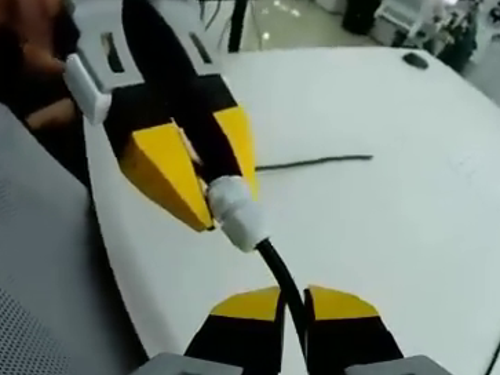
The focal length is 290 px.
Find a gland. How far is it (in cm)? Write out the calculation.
Pixel: (232, 207)
Endpoints: (219, 178), (254, 249)
Apparent size = √((254 − 219)² + (249 − 178)²) = 79 px
Real size ≈ 3.2 cm
Distance from the camera = focal length × real size / apparent size = 290 × 3.2 / 79 = 11.7 cm
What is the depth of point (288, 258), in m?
0.298
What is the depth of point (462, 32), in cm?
203.7
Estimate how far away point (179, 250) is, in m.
0.274
